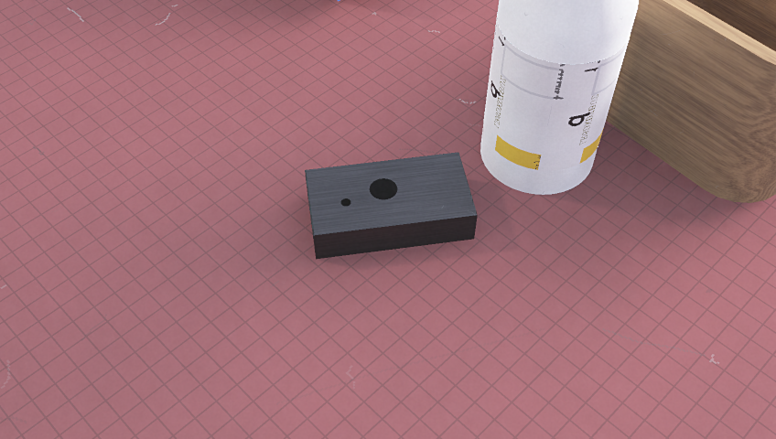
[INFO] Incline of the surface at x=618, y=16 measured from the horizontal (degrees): 64
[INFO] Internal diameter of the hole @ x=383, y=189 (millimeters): 11
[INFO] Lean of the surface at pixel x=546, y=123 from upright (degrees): 0
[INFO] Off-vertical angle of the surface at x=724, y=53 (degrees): 0
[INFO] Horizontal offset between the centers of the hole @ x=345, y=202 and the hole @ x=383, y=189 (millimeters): 16
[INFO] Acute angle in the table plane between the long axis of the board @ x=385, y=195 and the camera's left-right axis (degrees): 9
